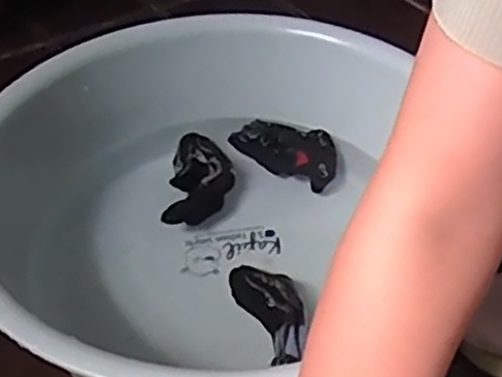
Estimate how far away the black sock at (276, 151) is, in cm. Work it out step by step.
Edge pixels: (231, 133), (334, 179)
True size ≈ 10.7 cm
Apparent size = √((334 - 231)² + (179 - 133)²) = 113 px
Focal length ≈ 710 px
Distance = focal length · true size / apparent size = 710 · 10.7 / 113 = 67.2 cm
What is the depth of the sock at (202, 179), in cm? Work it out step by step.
Edge pixels: (208, 137), (189, 226)
True size ≈ 8.2 cm
Apparent size = √((208 - 189)² + (226 - 137)²) = 91 px
Distance = focal length · true size / apparent size = 710 · 8.2 / 91 = 64.0 cm
